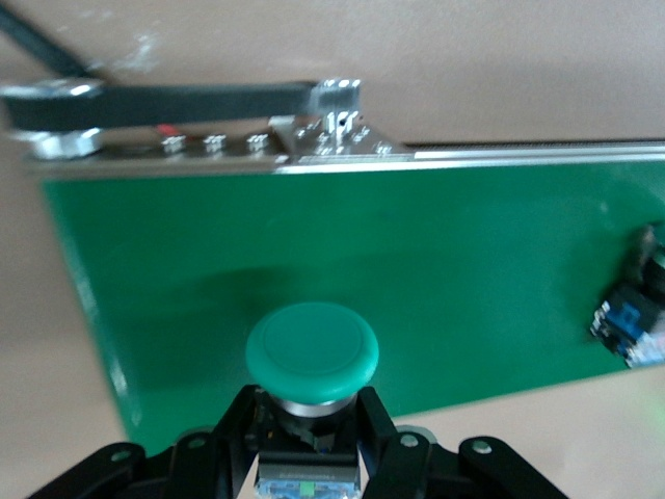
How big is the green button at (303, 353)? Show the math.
Actual size ≈ 4.2 cm
Edge pixels: (246, 353), (377, 353)
Size in the image = 377 − 246 = 131 px
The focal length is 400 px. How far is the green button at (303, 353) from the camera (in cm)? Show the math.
Depth = focal length × actual size / size in the image = 400 × 4.2 / 131 = 12.8 cm
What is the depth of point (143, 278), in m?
0.154
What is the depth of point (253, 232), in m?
0.155
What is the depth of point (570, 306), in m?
0.225
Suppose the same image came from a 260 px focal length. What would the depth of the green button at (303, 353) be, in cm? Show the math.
Depth = focal length × actual size / size in the image = 260 × 4.2 / 131 = 8.3 cm
